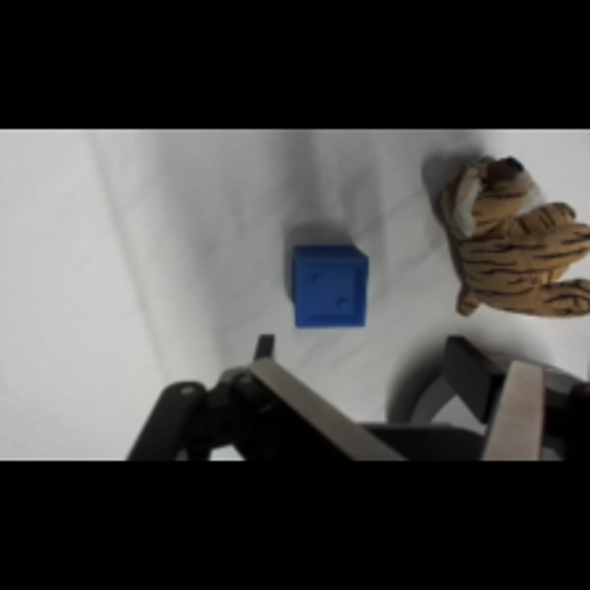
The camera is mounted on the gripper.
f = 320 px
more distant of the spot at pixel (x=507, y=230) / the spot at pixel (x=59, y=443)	spot at pixel (x=59, y=443)
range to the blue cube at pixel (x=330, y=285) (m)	0.25
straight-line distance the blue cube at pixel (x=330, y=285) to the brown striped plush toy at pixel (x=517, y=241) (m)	0.14
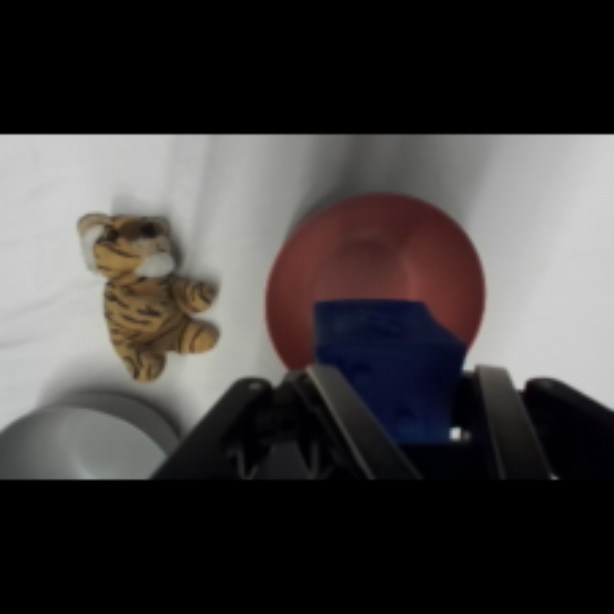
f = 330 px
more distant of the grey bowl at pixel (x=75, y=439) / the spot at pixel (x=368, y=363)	grey bowl at pixel (x=75, y=439)
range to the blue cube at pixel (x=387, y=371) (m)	0.12
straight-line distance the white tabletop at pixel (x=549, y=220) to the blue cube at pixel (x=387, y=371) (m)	0.30
